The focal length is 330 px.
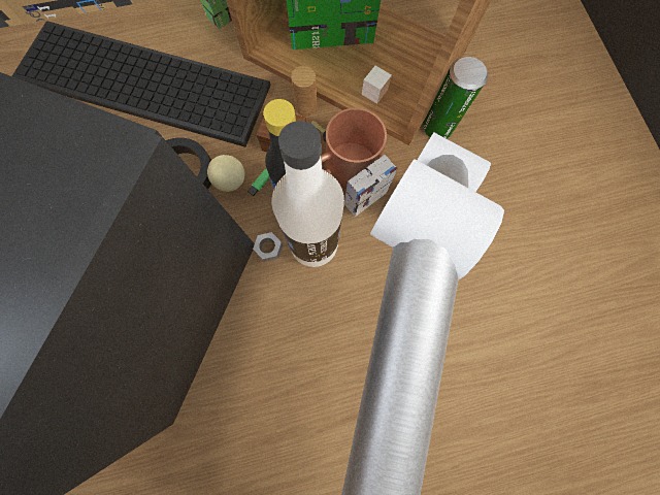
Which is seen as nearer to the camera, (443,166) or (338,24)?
(443,166)

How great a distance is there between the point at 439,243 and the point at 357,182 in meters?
0.246

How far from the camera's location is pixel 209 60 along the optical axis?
602mm

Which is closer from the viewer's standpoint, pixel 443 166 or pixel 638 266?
pixel 443 166

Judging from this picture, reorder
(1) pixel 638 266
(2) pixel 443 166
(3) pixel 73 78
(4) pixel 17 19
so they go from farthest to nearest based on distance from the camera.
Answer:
(4) pixel 17 19 > (3) pixel 73 78 > (1) pixel 638 266 > (2) pixel 443 166

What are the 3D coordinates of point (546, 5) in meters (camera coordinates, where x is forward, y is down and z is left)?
(0.643, -0.475, -0.424)

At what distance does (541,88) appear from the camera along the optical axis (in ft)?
1.963

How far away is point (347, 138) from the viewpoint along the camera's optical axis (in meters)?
0.549

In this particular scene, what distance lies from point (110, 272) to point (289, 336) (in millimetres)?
304

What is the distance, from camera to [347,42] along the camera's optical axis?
59.2 centimetres

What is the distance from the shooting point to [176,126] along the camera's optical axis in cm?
56.1

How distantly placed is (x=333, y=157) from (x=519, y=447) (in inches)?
19.13

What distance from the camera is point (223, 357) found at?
0.482 m

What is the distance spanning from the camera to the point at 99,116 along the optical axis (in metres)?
0.227

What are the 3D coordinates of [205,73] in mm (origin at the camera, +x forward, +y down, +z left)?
(576, -306, 218)

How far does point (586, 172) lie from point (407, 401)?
56.8 centimetres

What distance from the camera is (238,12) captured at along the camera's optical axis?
514mm

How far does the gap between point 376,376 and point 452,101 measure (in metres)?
0.415

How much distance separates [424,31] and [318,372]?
628 mm

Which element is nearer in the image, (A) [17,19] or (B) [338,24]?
(B) [338,24]

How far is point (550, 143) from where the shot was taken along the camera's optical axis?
1.877 feet

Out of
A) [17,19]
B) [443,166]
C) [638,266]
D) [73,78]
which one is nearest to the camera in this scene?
[443,166]

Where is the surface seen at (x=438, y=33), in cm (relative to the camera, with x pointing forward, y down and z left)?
(60.7, -39.7, -20.2)
